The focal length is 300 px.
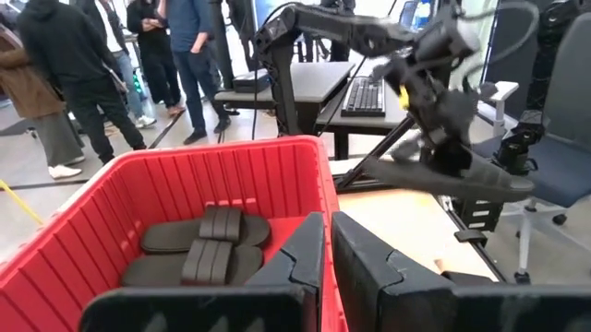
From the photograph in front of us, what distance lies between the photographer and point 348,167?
2.884 feet

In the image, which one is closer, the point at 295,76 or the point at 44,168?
the point at 295,76

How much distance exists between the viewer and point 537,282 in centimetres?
144.1

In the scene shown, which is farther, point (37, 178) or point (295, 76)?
point (37, 178)

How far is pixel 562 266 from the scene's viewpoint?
1.508 m

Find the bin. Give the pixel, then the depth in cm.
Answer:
[212, 175], 64.9 cm

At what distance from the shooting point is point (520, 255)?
5.022 ft

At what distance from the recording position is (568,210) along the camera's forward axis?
1827 millimetres

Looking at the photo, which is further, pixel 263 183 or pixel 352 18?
pixel 263 183

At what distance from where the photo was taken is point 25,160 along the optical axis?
2965mm

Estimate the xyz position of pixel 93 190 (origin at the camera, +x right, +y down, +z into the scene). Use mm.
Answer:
(-357, 38, 518)

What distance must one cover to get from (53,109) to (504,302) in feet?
10.163

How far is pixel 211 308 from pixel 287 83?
2.205 feet

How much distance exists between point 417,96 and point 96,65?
2.569 metres

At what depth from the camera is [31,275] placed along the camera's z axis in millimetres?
386

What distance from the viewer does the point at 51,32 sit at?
2.038 metres

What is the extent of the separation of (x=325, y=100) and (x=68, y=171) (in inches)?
102.48

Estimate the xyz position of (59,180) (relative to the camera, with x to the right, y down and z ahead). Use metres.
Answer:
(-2.083, 0.100, 2.584)
